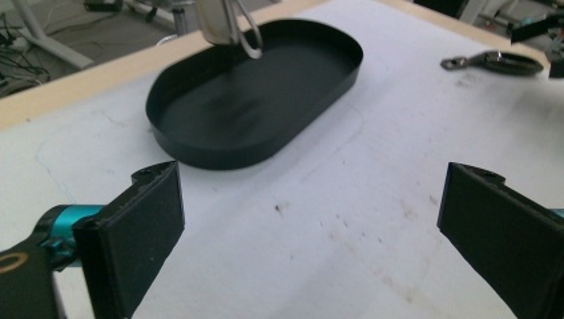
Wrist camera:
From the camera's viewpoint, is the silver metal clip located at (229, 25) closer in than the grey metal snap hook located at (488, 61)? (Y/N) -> Y
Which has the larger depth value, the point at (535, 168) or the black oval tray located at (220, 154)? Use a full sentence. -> Seen from the camera, of the point at (535, 168) and the black oval tray located at (220, 154) the further one is the point at (535, 168).
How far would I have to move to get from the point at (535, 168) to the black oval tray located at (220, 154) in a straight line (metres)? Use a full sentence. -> The Euclidean distance from the point at (535, 168) to the black oval tray located at (220, 154) measures 0.337m.
